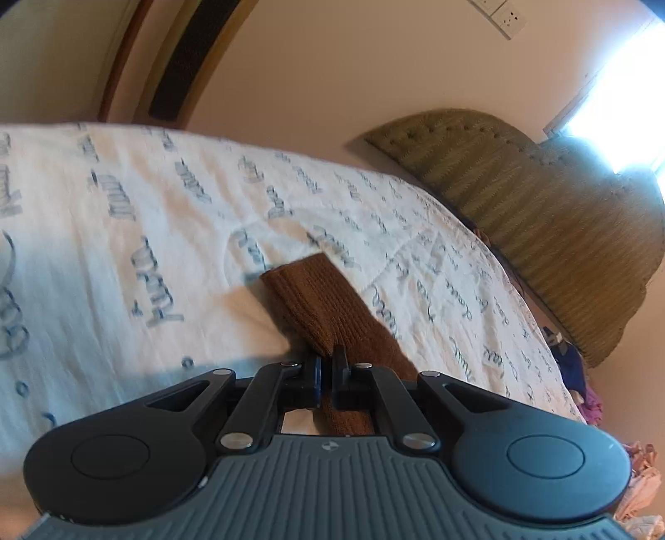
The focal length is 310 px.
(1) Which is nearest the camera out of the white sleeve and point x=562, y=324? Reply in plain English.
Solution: I can't tell, because I don't see any white sleeve.
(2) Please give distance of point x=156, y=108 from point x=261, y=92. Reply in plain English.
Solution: A straight line from point x=156, y=108 to point x=261, y=92 would be 0.259 meters long.
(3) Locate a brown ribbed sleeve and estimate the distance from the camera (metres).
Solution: x=316, y=299, 0.166 meters
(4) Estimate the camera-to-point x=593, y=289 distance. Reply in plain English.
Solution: Point x=593, y=289 is at a depth of 1.021 meters.
